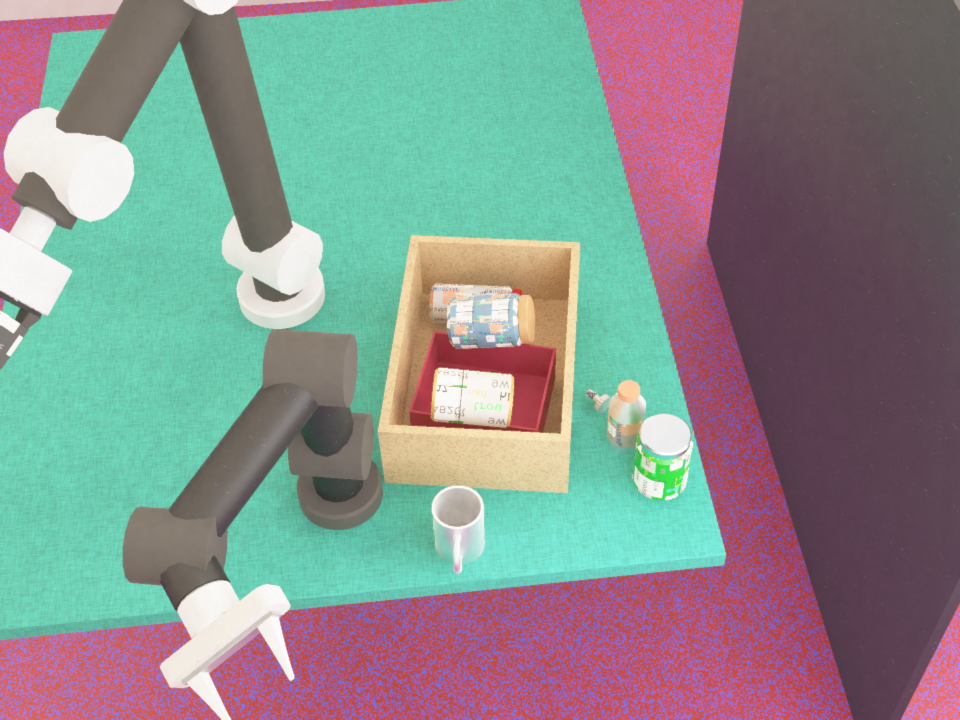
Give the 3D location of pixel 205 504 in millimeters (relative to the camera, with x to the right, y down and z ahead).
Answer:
(-319, 168, 1518)

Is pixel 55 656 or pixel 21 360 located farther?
pixel 55 656

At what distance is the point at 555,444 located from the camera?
69.08 inches

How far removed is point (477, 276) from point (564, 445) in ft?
1.319

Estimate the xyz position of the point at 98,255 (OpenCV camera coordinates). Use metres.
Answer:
(-0.634, -0.174, 2.169)

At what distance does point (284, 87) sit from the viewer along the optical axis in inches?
96.35

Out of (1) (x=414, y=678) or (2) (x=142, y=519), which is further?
(1) (x=414, y=678)

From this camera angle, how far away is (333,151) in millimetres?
2326

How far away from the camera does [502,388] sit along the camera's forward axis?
5.849 feet

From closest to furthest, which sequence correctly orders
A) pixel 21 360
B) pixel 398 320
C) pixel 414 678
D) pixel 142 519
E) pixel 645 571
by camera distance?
pixel 142 519 < pixel 645 571 < pixel 398 320 < pixel 21 360 < pixel 414 678

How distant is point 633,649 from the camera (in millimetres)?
2524

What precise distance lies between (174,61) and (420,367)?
3.033 ft

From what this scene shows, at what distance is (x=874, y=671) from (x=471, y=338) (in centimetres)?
98.2

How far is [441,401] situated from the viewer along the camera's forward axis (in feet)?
5.835

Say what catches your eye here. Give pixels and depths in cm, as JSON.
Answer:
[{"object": "jar", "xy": [662, 457], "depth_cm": 174.9}, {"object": "bolt", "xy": [599, 400], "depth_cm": 191.1}]

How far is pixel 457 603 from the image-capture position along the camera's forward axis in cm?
259.8

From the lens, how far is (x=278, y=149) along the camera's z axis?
233.3cm

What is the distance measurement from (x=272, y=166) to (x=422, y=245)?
0.908 feet
